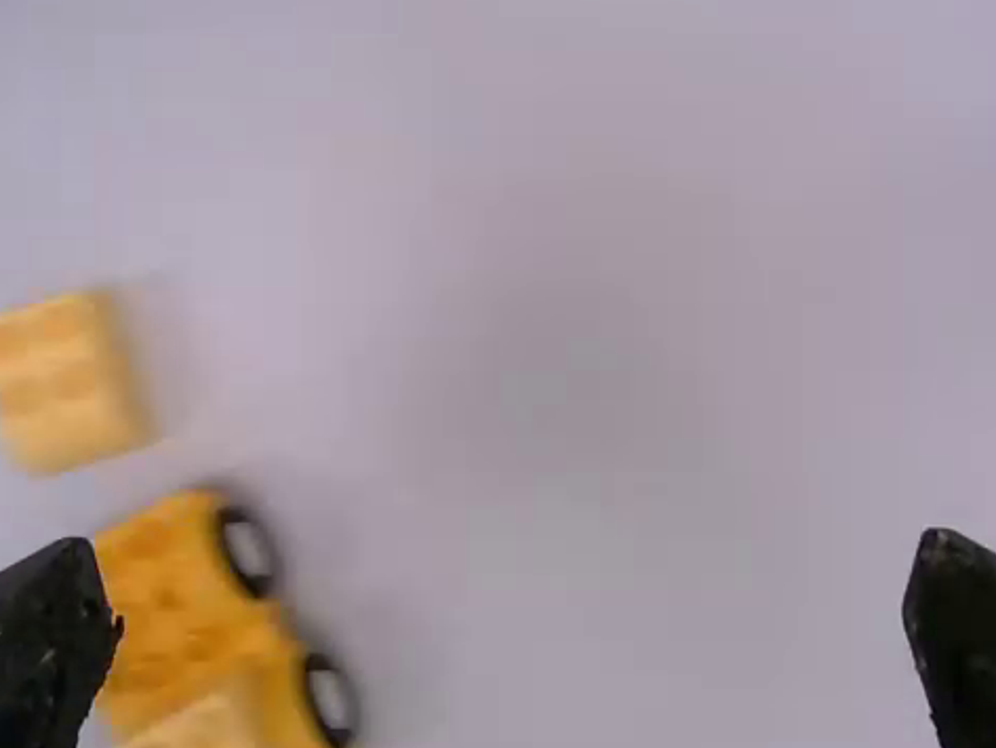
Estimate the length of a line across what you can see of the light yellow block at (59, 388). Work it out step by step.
Real span ≈ 4.4 cm
Endpoints: (34, 306), (82, 463)
Span in the image = √((82 - 34)² + (463 - 306)²) = 164 px
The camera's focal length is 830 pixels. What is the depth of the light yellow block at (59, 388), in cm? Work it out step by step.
Distance from the camera = focal length · real span / span in the image = 830 · 4.4 / 164 = 22.3 cm
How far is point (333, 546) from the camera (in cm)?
23.8
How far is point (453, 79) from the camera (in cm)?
23.8
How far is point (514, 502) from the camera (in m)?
0.239
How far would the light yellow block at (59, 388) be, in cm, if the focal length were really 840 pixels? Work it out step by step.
Distance from the camera = focal length · real span / span in the image = 840 · 4.4 / 164 = 22.5 cm
